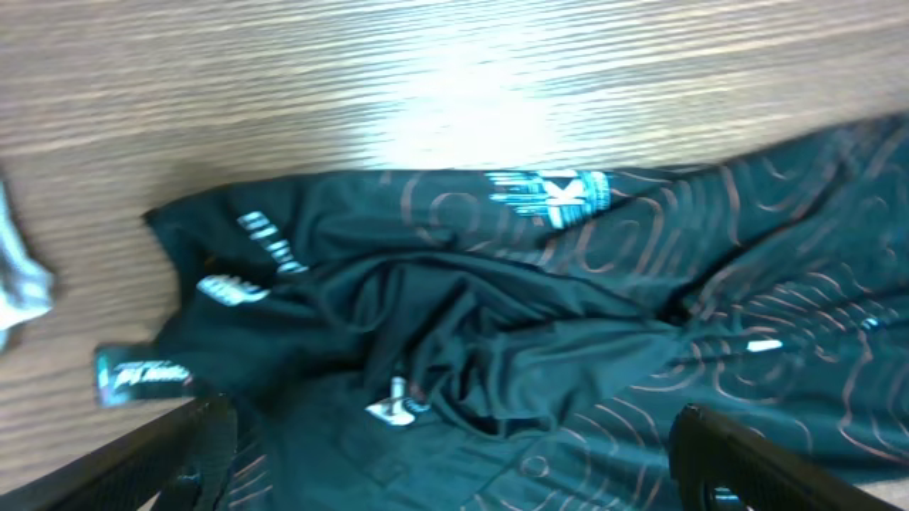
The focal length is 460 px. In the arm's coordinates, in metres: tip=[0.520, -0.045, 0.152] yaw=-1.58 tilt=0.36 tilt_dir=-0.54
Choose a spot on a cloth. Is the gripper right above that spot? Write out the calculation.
Cloth: pixel (26, 303)
Spot straight below the gripper: (403, 287)
Offset right in the picture ≈ -0.161 m
Offset up in the picture ≈ -0.002 m
Picture right, in the arm's axes = (cos(yaw), sin(yaw)) = (cos(-1.58), sin(-1.58)) = (-0.009, -1.000)
Picture up, in the arm's axes = (-sin(yaw), cos(yaw)) = (1.000, -0.009)
Move = offset right · picture right + offset up · picture up = -0.161 · (-0.009, -1.000) + (-0.002) · (1.000, -0.009) = (-0.001, 0.161) m
New position = tip + move = (0.520, -0.045) + (-0.001, 0.161) = (0.519, 0.116) m
Distance to move = √((-0.001)² + 0.161²) = 0.161 m
Lined up (within 0.02 m)? 0.161 ≥ 0.02, so no
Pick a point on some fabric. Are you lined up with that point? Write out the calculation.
Fabric: pixel (575, 300)
Spot straight below the gripper: (403, 287)
Offset right in the picture ≈ 0.095 m
Offset up in the picture ≈ -0.013 m
Picture right, in the arm's axes = (cos(yaw), sin(yaw)) = (cos(-1.58), sin(-1.58)) = (-0.009, -1.000)
Picture up, in the arm's axes = (-sin(yaw), cos(yaw)) = (1.000, -0.009)
Move = offset right · picture right + offset up · picture up = 0.095 · (-0.009, -1.000) + (-0.013) · (1.000, -0.009) = (-0.014, -0.095) m
New position = tip + move = (0.520, -0.045) + (-0.014, -0.095) = (0.506, -0.140) m
Distance to move = √((-0.014)² + (-0.095)²) = 0.096 m
Lined up (within 0.02 m)? 0.096 ≥ 0.02, so no
